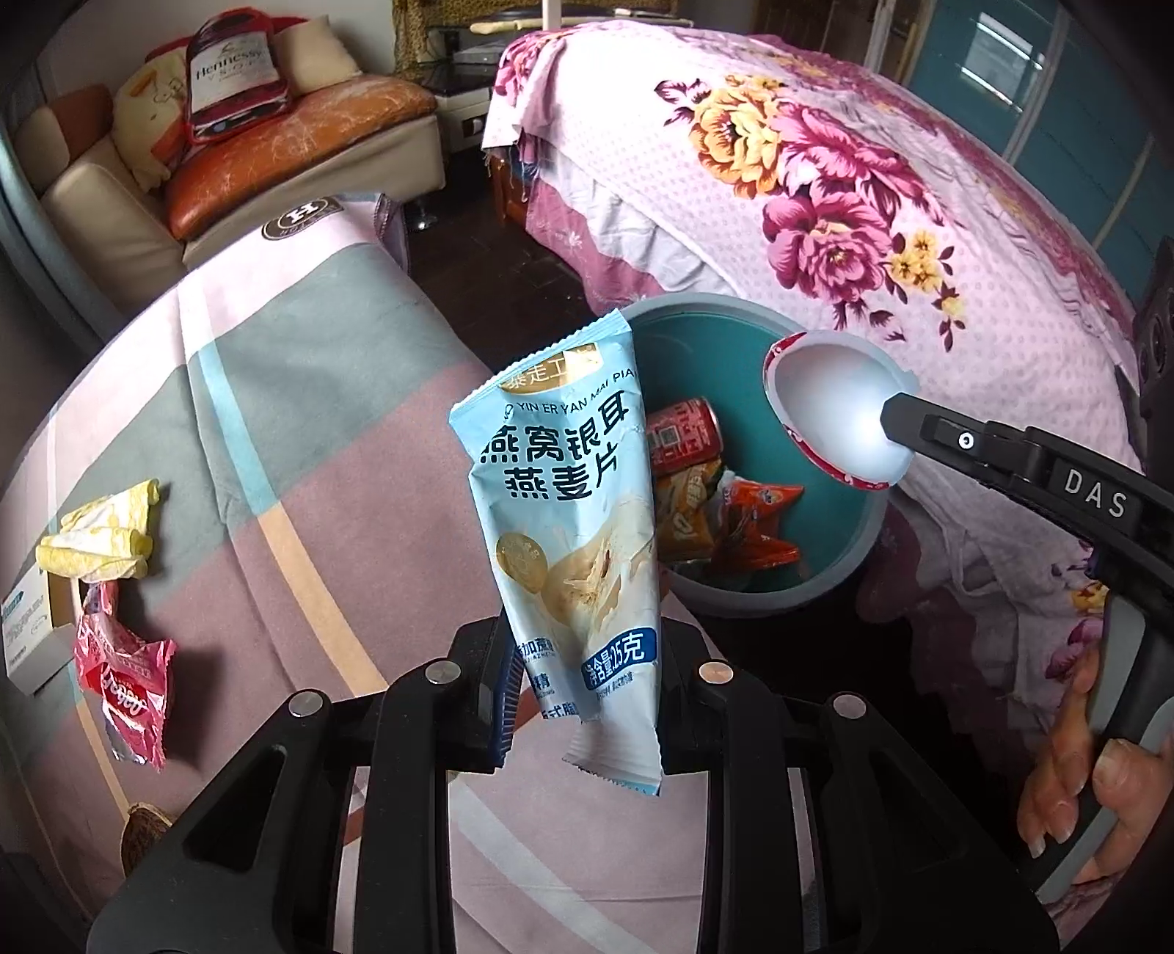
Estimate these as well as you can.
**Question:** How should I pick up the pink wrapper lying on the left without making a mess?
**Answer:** Pinch it gently by one crinkled end and lift it slowly, in case there's anything left inside.

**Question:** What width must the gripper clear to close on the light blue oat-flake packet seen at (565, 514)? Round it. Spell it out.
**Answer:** three centimetres

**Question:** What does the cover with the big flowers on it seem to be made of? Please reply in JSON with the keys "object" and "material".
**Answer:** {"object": "flowered cover", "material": "fabric"}

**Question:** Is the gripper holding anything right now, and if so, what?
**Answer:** Yes, it's holding a light blue packet with Chinese writing on it.

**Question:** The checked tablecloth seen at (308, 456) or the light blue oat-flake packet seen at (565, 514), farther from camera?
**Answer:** the checked tablecloth

